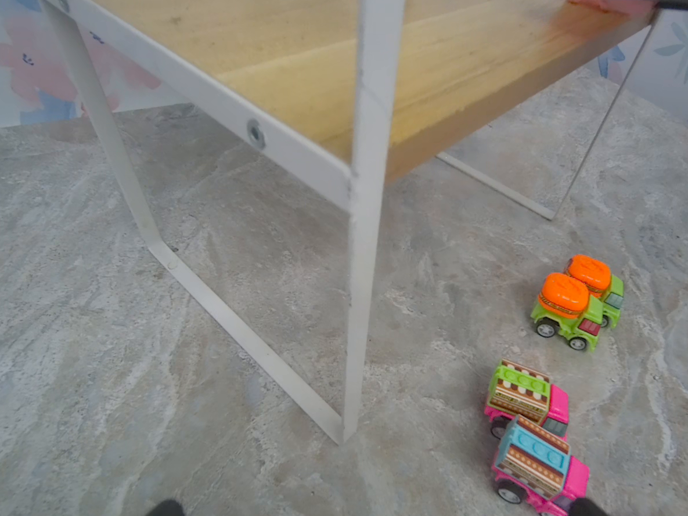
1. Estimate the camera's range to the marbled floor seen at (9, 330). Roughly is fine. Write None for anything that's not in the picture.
26 centimeters
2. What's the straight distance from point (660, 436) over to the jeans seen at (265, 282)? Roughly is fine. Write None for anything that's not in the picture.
None
